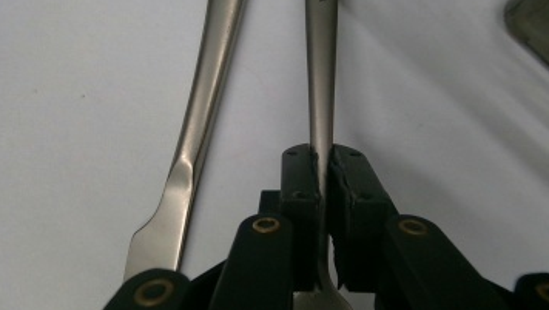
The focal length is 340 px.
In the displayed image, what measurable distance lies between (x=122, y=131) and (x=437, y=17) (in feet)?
0.425

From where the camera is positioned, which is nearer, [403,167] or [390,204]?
[390,204]

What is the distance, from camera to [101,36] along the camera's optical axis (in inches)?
5.52

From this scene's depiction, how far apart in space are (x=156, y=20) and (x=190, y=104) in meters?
0.039

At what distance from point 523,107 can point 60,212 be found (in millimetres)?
181

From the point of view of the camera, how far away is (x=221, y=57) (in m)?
0.129

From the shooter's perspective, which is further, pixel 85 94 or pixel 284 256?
pixel 85 94

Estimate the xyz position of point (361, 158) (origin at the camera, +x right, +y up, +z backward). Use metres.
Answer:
(0.023, -0.001, -0.087)

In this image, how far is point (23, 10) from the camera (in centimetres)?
14.6

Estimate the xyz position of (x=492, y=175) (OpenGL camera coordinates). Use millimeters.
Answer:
(78, -7, -116)

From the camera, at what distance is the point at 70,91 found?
14.1 centimetres

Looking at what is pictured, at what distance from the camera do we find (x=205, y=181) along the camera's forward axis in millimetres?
131

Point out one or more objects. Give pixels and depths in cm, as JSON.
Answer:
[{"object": "fork", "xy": [319, 54], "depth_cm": 9.1}, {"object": "white counter", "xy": [53, 77], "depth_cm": 14.3}]

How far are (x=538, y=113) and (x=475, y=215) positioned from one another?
0.140 feet

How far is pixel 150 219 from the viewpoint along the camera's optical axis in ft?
0.436

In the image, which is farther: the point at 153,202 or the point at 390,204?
the point at 153,202

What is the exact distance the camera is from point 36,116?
143mm

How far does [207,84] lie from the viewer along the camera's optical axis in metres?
0.130
